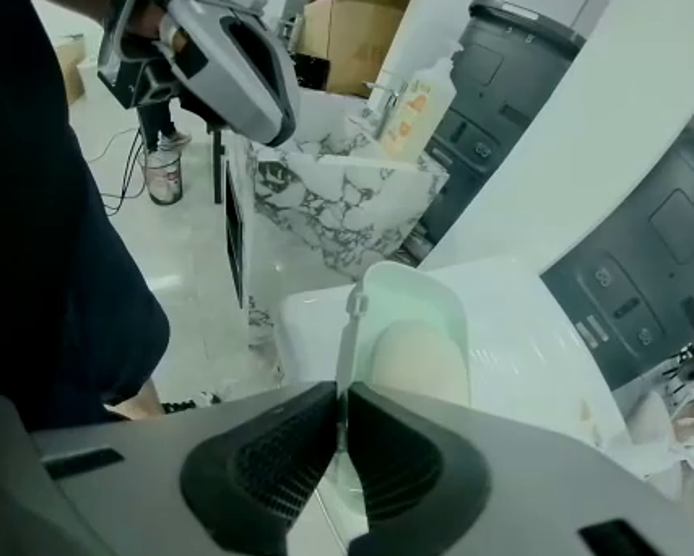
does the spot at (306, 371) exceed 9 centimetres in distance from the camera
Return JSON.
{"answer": true}
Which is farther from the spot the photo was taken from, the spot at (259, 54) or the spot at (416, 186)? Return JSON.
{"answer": "spot at (416, 186)"}
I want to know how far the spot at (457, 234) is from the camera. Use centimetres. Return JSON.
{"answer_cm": 56.4}
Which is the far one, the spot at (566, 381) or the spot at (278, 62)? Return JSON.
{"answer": "spot at (566, 381)"}
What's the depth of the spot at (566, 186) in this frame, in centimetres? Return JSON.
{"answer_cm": 33.4}
